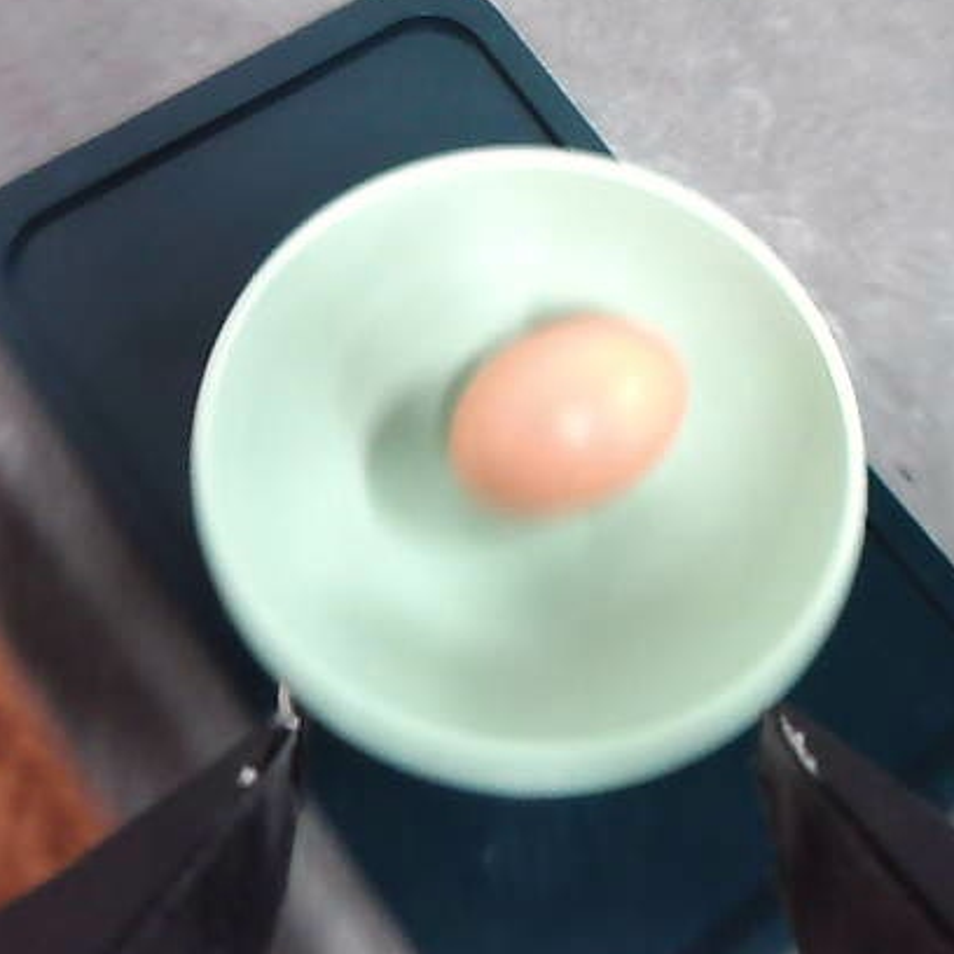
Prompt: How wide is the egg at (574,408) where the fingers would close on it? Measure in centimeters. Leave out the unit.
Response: 6.2

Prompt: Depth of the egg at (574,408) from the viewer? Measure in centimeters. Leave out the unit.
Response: 26.5

